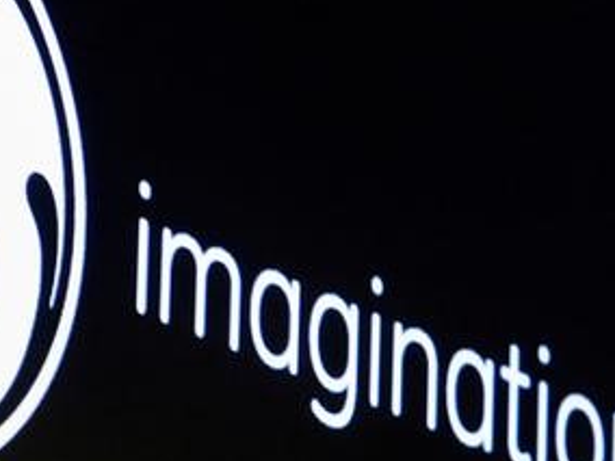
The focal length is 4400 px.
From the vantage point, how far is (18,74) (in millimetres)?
3805

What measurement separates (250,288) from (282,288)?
42mm

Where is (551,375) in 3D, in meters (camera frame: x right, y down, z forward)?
(0.23, 0.14, 4.20)

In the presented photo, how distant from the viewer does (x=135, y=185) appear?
3879mm

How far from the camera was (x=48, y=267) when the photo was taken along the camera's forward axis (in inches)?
149

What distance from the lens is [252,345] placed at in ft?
12.9

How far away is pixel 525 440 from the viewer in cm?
417

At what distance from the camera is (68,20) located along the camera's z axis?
12.7 feet

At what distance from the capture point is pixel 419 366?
4.08 m

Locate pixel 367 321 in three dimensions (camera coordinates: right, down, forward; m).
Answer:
(0.05, 0.08, 4.05)

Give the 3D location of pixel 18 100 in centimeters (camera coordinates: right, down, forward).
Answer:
(-25, -11, 380)

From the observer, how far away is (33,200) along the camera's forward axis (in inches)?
149

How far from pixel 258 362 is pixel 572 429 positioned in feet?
1.35

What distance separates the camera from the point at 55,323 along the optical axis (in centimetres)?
378
